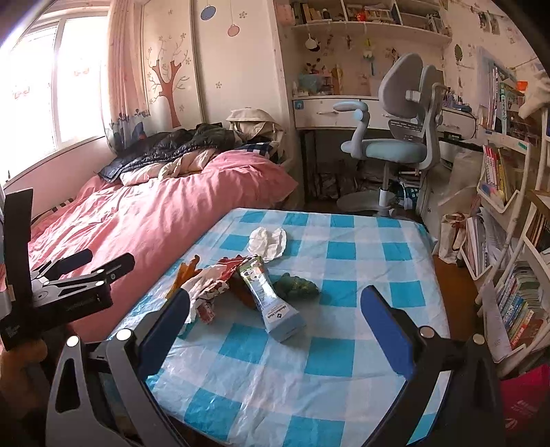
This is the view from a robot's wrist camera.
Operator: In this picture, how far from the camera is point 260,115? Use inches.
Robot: 41.8 inches
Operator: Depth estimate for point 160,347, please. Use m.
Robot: 0.072 meters
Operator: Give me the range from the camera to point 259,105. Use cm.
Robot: 118.8 centimeters
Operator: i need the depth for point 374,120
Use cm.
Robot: 103.5 centimeters
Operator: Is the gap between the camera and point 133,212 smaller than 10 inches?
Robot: no
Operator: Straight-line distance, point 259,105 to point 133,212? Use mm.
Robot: 1026 millimeters
